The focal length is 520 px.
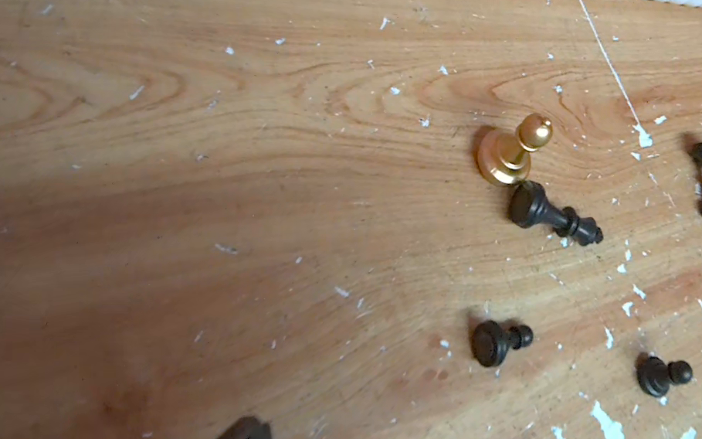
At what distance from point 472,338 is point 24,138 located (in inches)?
6.09

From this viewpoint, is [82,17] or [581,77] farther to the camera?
[581,77]

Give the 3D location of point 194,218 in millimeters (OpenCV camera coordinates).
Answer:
(-47, -2, 193)

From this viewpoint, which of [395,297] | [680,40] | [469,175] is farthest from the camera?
[680,40]

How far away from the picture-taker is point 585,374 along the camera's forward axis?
0.208 m

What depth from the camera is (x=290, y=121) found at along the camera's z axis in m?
0.208

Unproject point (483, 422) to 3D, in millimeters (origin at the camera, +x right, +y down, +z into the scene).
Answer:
(49, 69, 195)

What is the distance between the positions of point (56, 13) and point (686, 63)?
312mm

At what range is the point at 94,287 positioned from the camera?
0.182m

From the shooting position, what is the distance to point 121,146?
19.4 centimetres

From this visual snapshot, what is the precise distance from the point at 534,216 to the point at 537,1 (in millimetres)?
125

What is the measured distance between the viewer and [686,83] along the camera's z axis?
27.3 cm

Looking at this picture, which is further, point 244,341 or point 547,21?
point 547,21

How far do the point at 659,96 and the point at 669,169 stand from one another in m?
0.044

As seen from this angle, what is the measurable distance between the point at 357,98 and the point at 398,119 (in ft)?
0.060

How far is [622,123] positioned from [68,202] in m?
0.236

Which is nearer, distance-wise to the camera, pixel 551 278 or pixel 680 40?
pixel 551 278

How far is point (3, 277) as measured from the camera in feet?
0.586

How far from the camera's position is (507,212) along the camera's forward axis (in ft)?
0.722

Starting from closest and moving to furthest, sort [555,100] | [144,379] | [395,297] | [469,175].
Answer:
[144,379] → [395,297] → [469,175] → [555,100]

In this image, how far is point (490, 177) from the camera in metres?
0.218

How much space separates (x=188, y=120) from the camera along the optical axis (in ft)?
0.658

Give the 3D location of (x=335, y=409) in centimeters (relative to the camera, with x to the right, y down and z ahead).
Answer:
(-0.2, 5.7, 18.6)
